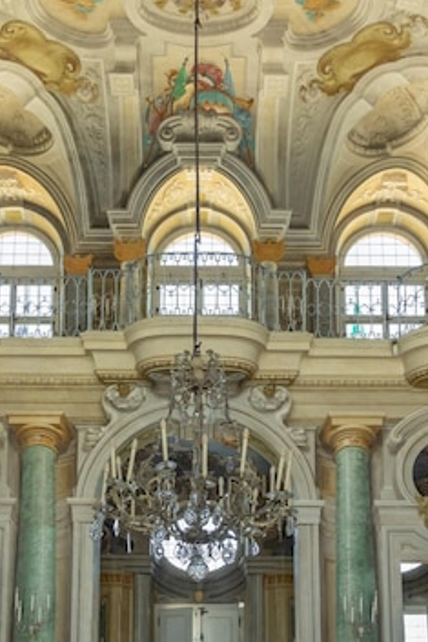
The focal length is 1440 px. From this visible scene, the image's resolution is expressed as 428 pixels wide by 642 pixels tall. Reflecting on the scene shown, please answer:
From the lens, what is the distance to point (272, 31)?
16.5m

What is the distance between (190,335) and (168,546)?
533cm

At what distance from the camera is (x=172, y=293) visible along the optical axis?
17536 mm

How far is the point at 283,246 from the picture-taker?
17.4 m

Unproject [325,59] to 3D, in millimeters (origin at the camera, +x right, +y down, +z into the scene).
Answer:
(1300, -3064, 16730)

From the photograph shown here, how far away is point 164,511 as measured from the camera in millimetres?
10359

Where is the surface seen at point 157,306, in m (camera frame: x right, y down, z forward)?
(-0.66, -0.17, 16.82)

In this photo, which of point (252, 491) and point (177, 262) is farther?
point (177, 262)

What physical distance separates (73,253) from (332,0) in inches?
171

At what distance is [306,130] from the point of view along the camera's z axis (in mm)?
17304

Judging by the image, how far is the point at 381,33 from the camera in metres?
16.4

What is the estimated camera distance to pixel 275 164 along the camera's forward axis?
1745 centimetres

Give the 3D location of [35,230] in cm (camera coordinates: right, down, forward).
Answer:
(-235, -120, 1891)

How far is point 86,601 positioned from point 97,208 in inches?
191

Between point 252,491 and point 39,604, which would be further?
point 39,604

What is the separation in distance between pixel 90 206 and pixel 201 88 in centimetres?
199

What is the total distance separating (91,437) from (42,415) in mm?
611

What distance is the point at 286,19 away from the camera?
53.9 feet

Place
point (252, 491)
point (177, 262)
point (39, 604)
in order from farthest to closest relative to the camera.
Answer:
point (177, 262) → point (39, 604) → point (252, 491)

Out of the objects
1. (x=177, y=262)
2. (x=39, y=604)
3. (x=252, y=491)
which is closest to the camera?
(x=252, y=491)

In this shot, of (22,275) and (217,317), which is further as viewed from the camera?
(22,275)

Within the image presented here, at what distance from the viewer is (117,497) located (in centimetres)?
1078

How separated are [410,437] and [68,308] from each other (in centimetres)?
445
